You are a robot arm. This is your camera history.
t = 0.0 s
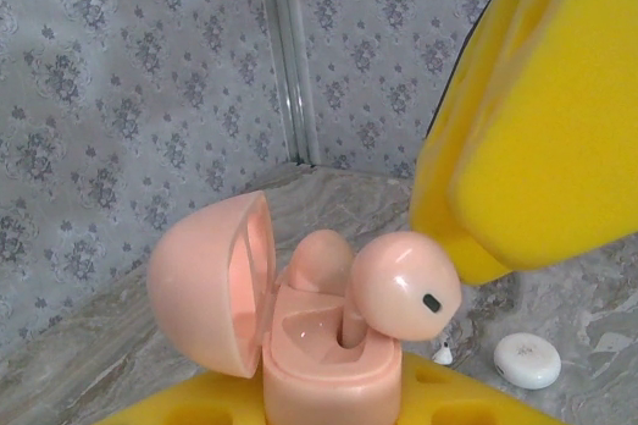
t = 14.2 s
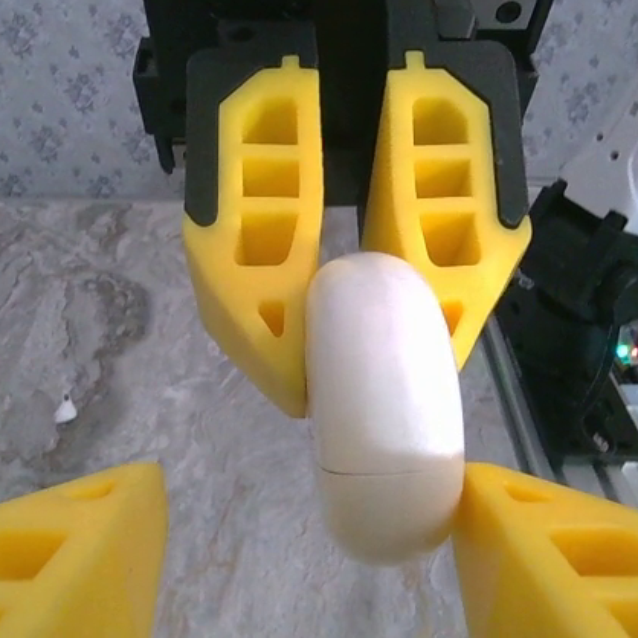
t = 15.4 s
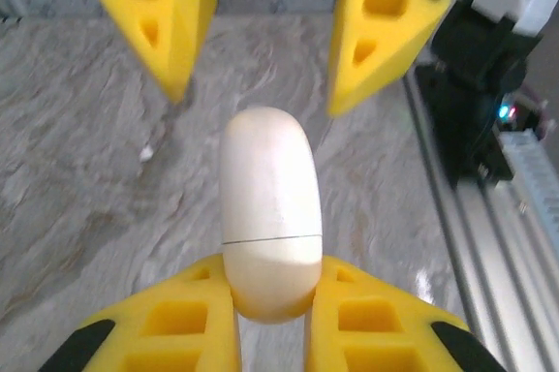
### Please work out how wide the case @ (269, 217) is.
roughly 1.9 centimeters

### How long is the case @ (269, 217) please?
roughly 4.3 centimeters

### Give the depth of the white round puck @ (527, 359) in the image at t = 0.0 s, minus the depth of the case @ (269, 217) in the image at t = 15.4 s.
30.3 centimeters

